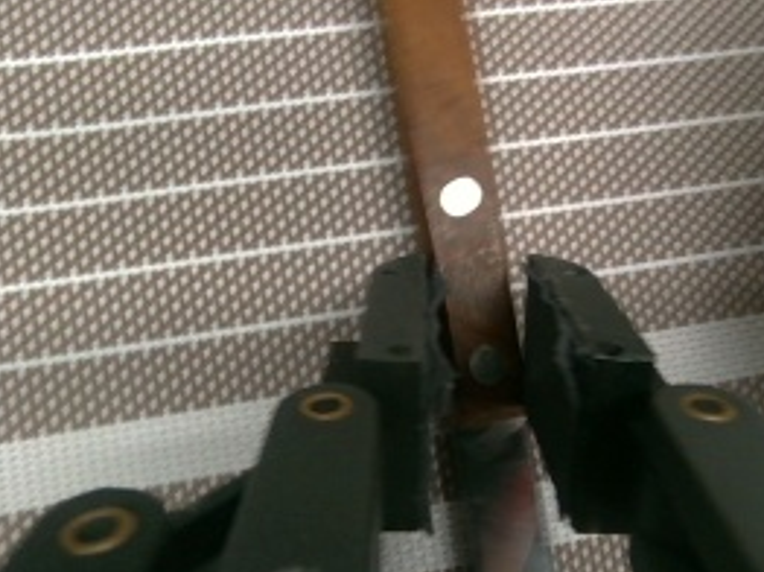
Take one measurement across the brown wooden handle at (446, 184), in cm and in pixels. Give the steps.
True size: about 1.2 cm
Edges: (413, 190), (491, 176)
Apparent size = sqrt((491 - 413)^2 + (190 - 176)^2) = 79 px
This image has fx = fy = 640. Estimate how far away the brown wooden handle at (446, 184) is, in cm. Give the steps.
Depth = focal length * true size / apparent size = 640 * 1.2 / 79 = 9.7 cm
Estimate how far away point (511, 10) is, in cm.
12.0
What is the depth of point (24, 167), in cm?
10.8
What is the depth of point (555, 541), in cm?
10.4
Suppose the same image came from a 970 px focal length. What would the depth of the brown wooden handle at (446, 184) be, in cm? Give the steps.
Depth = focal length * true size / apparent size = 970 * 1.2 / 79 = 14.7 cm
